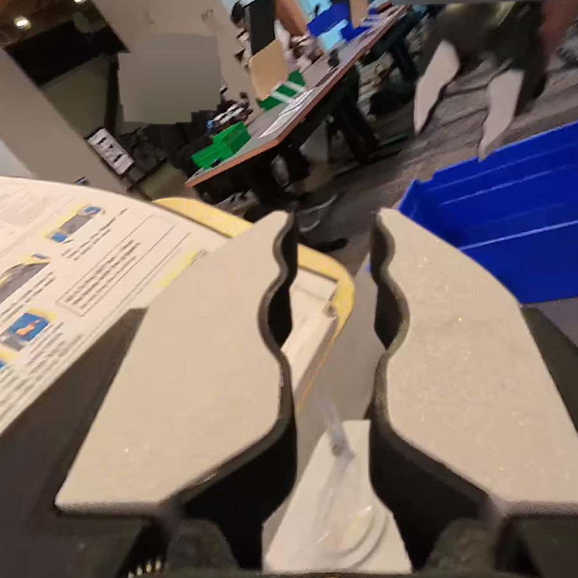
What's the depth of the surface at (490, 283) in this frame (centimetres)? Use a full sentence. The distance from the camera to the surface at (490, 283) is 9.6 cm.
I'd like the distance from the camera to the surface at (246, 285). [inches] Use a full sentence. The surface at (246, 285) sits 3.9 in from the camera.
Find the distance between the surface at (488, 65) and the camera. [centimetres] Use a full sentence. In this image, the depth of the surface at (488, 65) is roughly 366.8 cm.
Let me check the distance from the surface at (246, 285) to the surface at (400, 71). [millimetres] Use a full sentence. The direct distance between the surface at (246, 285) and the surface at (400, 71) works out to 4617 mm.
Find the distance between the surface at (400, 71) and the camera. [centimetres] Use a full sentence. The surface at (400, 71) lies at roughly 419.7 cm from the camera.
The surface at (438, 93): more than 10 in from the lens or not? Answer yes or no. yes
